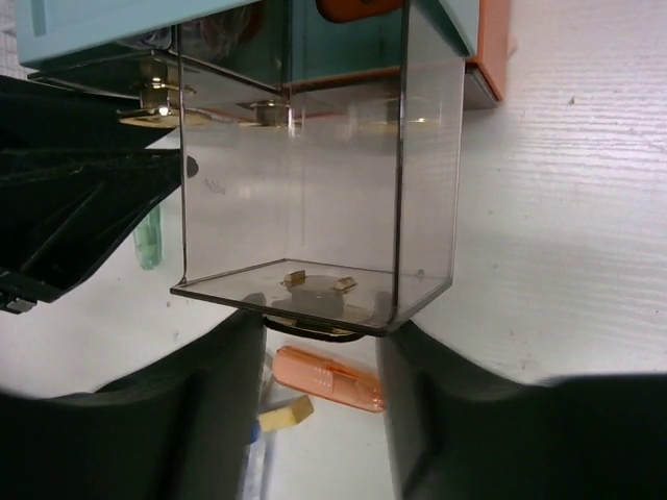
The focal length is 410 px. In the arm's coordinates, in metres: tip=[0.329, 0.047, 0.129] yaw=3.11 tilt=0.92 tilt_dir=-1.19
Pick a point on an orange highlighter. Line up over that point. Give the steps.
Orange highlighter: at (306, 372)
Where the gripper would land: (414, 274)
Offset right in the picture ≈ -0.071 m
Offset up in the picture ≈ -0.067 m
Picture right, in the arm's axes = (cos(yaw), sin(yaw)) = (cos(3.11), sin(3.11)) = (-1.000, 0.032)
Picture up, in the arm's axes = (-sin(yaw), cos(yaw)) = (-0.032, -1.000)
Move = offset right × picture right + offset up × picture up = -0.071 × (-1.000, 0.032) + (-0.067) × (-0.032, -1.000) = (0.073, 0.065) m
Goal = tip + move = (0.329, 0.047) + (0.073, 0.065) = (0.402, 0.112) m
Distance to move = √(0.073² + 0.065²) = 0.098 m
Lined up already (within 0.02 m)? 0.098 ≥ 0.02, so no
